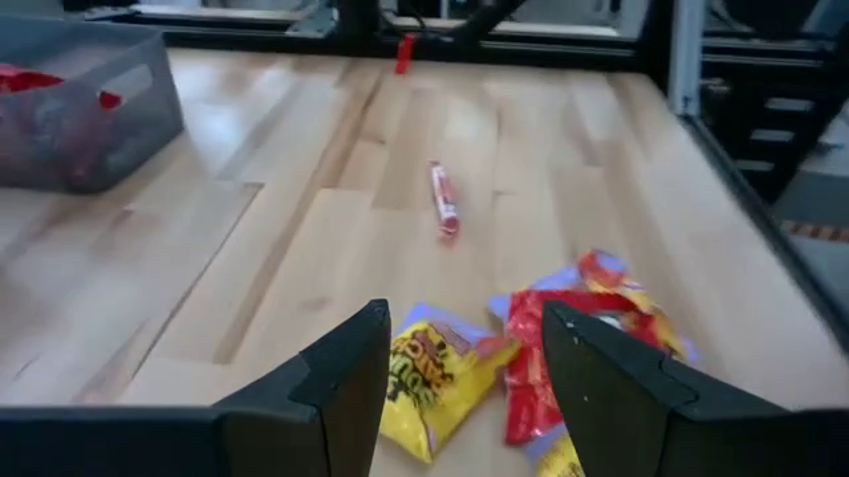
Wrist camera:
vertical aim offset for the yellow candy packet seen at 449,355, gripper frame: 2.5 inches down
